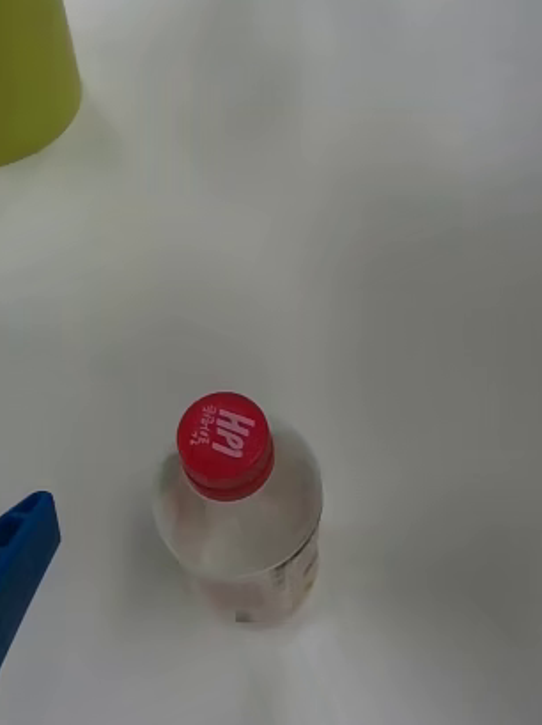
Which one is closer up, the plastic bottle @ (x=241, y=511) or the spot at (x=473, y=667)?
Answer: The plastic bottle @ (x=241, y=511).
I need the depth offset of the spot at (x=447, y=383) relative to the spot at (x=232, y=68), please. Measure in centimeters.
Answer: Roughly -15.2cm.
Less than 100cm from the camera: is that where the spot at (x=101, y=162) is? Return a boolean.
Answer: True
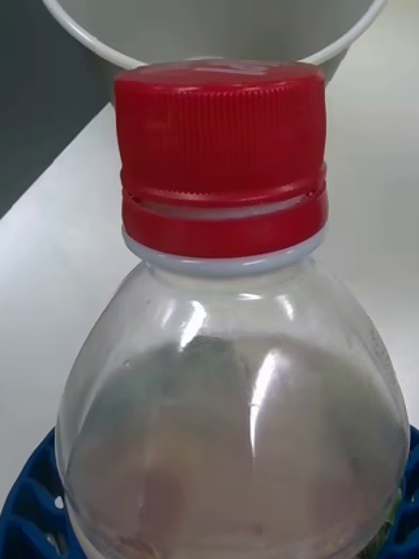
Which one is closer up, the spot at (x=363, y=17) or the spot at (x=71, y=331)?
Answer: The spot at (x=363, y=17).
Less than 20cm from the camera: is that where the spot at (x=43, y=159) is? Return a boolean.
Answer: False
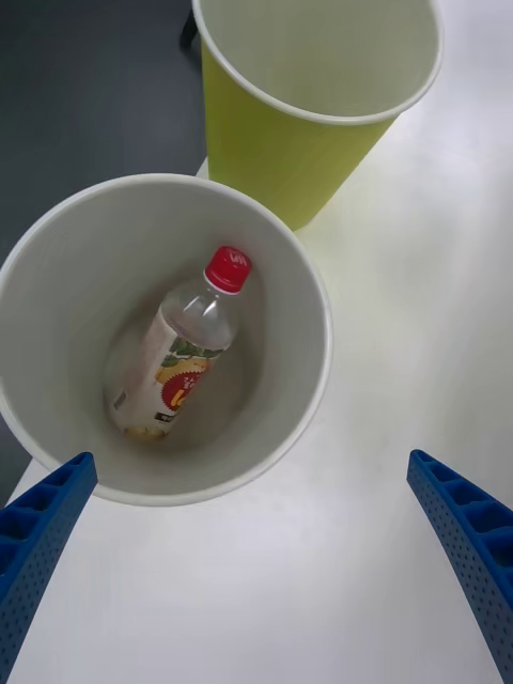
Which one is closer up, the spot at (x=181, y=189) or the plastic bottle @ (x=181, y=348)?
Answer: The spot at (x=181, y=189).
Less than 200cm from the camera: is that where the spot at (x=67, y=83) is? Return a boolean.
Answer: True
